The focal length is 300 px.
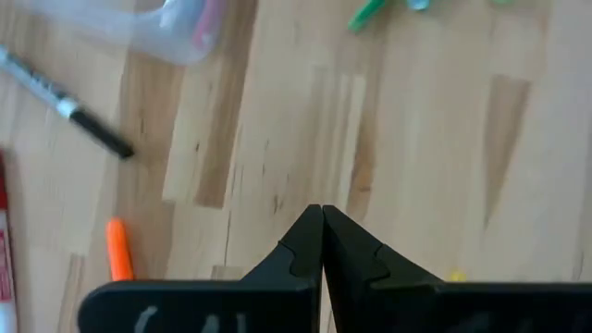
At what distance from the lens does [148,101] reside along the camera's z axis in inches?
8.43

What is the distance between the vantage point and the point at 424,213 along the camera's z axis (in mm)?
218

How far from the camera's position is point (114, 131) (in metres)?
0.212

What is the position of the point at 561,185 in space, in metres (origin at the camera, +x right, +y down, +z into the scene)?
(0.198, 0.012, 0.223)

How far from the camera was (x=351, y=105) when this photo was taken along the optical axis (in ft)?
0.720

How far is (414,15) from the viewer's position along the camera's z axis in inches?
8.81

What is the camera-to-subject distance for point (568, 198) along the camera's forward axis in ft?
0.730

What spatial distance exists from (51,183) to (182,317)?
0.777 feet

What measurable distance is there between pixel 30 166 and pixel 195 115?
121 millimetres

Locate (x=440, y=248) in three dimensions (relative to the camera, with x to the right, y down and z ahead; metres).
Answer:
(0.104, 0.057, 0.218)

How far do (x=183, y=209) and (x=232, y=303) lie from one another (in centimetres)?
19.2

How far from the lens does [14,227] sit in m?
0.207

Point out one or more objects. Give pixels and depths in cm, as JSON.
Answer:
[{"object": "black marker", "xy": [68, 110], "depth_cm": 20.2}]

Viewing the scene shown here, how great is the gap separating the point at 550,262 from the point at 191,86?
294 millimetres

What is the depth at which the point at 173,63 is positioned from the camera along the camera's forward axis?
0.216 meters
